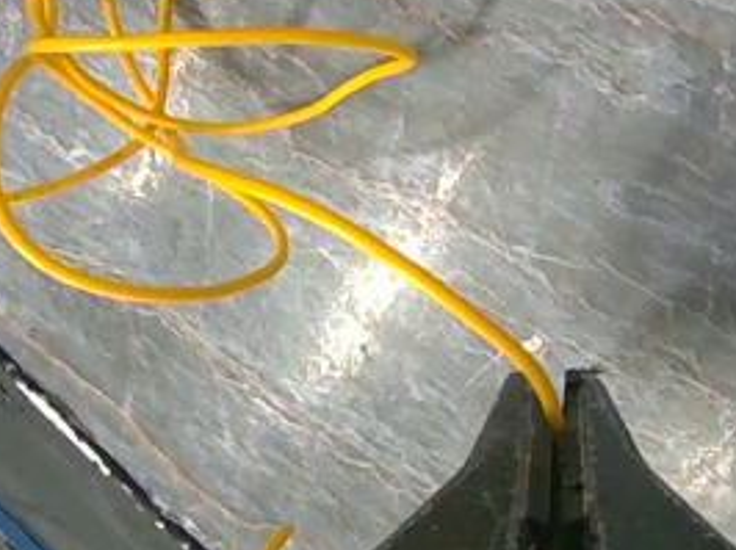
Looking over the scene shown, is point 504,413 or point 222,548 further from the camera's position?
point 222,548

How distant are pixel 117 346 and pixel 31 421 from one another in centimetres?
5.2

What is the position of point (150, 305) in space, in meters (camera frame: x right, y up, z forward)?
(-0.043, -0.006, 0.230)

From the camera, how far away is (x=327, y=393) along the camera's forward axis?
8.17 inches

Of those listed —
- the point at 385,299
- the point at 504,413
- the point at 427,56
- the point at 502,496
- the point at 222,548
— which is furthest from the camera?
the point at 222,548

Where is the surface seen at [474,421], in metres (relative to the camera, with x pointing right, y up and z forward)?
(0.018, -0.025, 0.186)

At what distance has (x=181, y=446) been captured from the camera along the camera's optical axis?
249 millimetres

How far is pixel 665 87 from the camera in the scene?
134 mm

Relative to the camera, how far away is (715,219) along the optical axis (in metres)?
0.138

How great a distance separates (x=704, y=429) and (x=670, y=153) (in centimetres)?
4.4

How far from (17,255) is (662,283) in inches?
6.17

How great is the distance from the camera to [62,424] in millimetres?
277

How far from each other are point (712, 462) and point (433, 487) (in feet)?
0.197

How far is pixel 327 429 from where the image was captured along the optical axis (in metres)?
0.213

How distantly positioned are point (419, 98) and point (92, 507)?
0.170m

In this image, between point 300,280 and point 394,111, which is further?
point 300,280

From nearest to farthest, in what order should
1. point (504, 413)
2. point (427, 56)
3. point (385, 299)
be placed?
1. point (504, 413)
2. point (427, 56)
3. point (385, 299)

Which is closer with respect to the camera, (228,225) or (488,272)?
(488,272)

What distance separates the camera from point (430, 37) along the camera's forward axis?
6.06 inches

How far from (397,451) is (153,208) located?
0.065 meters

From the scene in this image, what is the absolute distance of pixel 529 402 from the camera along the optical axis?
0.427ft

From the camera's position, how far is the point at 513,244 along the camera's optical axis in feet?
0.532

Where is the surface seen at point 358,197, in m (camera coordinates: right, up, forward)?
(-0.001, 0.012, 0.178)
